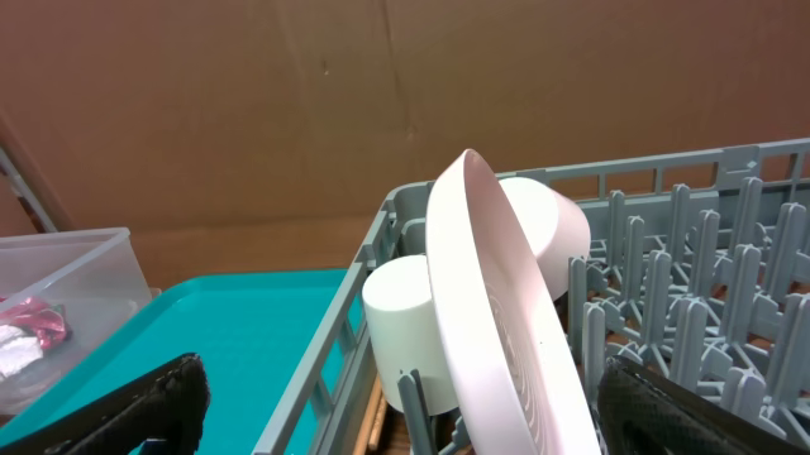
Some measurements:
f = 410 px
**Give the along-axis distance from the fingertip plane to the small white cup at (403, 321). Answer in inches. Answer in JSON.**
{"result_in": 4.9}

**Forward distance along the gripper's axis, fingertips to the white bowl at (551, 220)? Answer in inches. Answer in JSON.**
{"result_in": 8.6}

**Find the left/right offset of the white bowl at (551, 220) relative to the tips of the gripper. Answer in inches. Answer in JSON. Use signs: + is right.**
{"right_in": 4.5}

